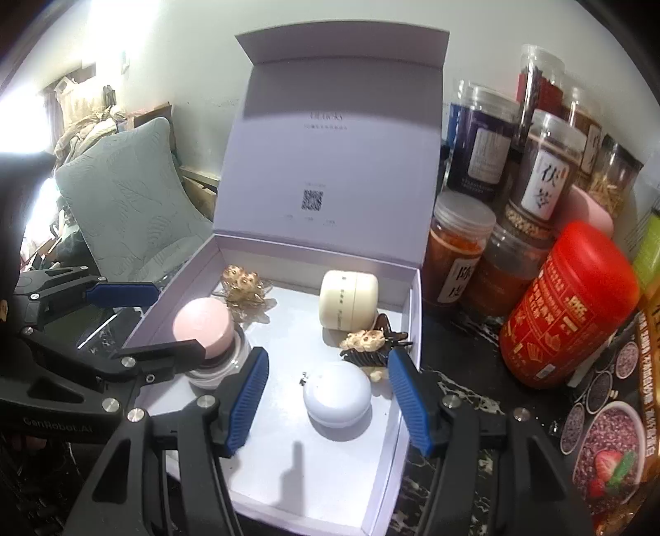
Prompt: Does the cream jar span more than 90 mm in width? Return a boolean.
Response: False

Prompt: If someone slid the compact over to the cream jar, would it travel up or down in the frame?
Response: up

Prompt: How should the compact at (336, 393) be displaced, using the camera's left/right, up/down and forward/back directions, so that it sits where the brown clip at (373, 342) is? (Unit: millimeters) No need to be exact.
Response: right by 26, up by 33, forward by 13

